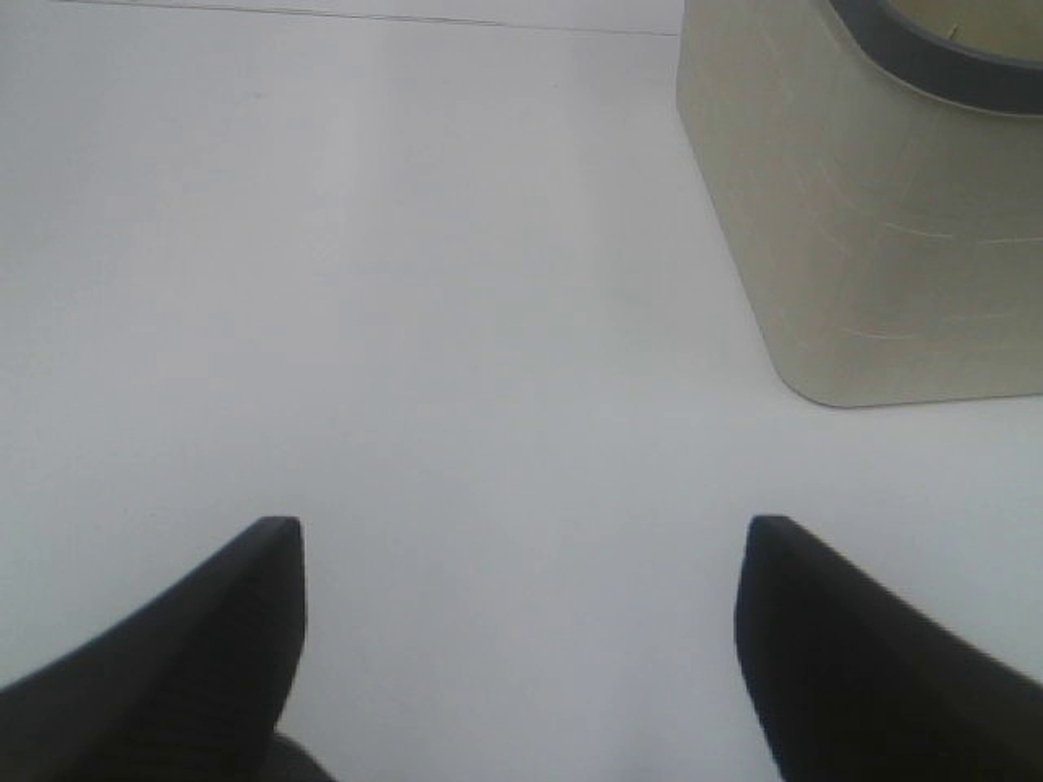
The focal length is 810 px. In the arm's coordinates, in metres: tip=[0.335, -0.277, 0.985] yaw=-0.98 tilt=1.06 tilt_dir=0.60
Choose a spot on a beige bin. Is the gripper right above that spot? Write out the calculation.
Beige bin: pixel (867, 131)
Going straight down, the gripper lands: below the picture
Error right in the picture ≈ 0.132 m
Error up in the picture ≈ 0.210 m
Picture right, in the arm's axes = (cos(yaw), sin(yaw)) = (cos(-0.98), sin(-0.98)) = (0.557, -0.830)
Picture up, in the arm's axes = (-sin(yaw), cos(yaw)) = (0.830, 0.557)
Move = error right * picture right + error up * picture up = 0.132 * (0.557, -0.830) + 0.210 * (0.830, 0.557) = (0.248, 0.007) m
New position = tip + move = (0.335, -0.277) + (0.248, 0.007) = (0.583, -0.270) m
Distance to move = sqrt(0.248^2 + 0.007^2) = 0.248 m
Lined up (within 0.02 m)? 0.248 >= 0.02, so no
